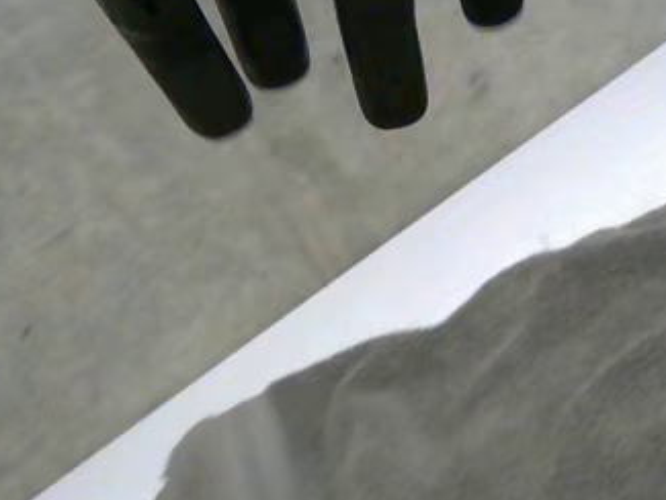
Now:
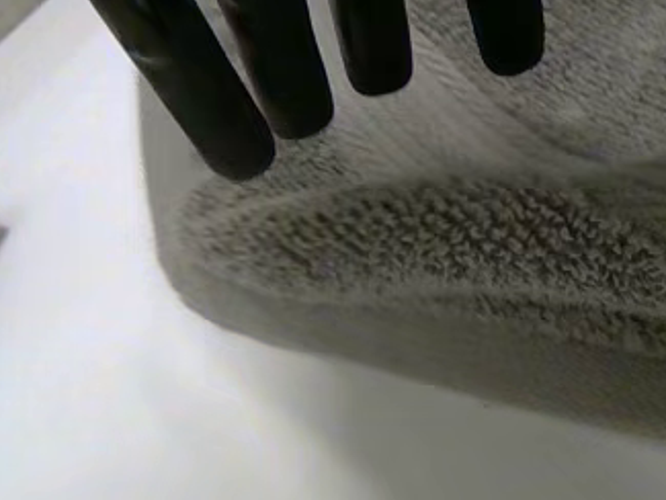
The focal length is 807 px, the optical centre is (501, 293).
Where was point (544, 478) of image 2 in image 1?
out of view
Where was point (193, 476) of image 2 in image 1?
out of view
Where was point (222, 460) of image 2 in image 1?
out of view
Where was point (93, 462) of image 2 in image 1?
out of view
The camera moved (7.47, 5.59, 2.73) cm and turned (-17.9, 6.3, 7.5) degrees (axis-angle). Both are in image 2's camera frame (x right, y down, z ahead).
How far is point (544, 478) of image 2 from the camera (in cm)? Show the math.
In image 1: out of view, so can't triangulate
Estimated depth ≈ 15.1 cm
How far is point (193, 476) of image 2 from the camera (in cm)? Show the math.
In image 1: out of view, so can't triangulate
Estimated depth ≈ 19.2 cm
